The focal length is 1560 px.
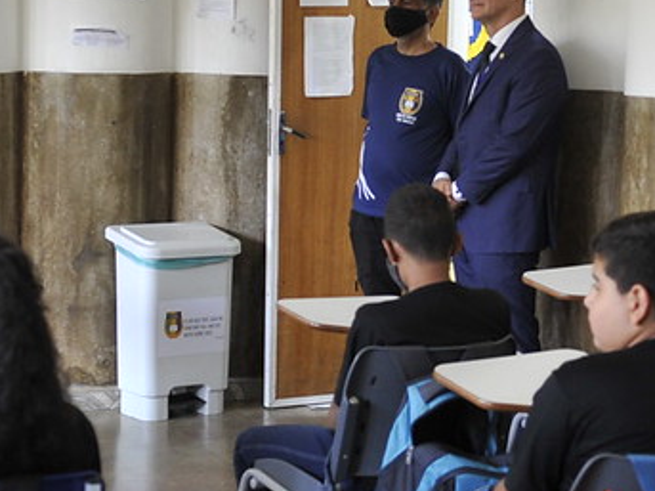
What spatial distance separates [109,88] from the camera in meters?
6.34

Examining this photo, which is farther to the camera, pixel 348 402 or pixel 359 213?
pixel 359 213

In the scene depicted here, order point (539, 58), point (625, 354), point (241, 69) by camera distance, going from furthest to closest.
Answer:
point (241, 69) → point (539, 58) → point (625, 354)

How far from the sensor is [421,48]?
235 inches

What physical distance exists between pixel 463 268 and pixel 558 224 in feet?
1.50

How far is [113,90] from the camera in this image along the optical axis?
250 inches

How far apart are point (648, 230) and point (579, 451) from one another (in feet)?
1.43

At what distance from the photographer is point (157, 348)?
6151 millimetres

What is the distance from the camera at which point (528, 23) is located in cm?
553

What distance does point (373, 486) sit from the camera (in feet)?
11.5

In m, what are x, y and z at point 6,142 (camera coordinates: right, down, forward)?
(-1.29, -0.42, 6.31)

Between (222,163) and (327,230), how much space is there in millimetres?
522

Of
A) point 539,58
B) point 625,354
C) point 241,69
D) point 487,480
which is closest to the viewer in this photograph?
point 625,354

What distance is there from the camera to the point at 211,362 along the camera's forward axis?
20.7 ft

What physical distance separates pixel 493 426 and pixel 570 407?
941 millimetres

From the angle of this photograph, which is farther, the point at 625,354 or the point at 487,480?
the point at 487,480

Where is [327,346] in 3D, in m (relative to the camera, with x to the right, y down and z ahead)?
(0.00, 0.42, 6.53)

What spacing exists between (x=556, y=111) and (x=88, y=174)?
199 cm

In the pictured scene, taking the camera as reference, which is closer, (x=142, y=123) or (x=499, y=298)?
(x=499, y=298)

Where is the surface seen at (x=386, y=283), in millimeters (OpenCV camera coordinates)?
(229, 148, 6038)

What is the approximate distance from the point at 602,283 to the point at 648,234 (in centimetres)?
12

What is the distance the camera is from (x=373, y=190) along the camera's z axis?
5.98 m

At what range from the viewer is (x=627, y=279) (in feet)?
9.12
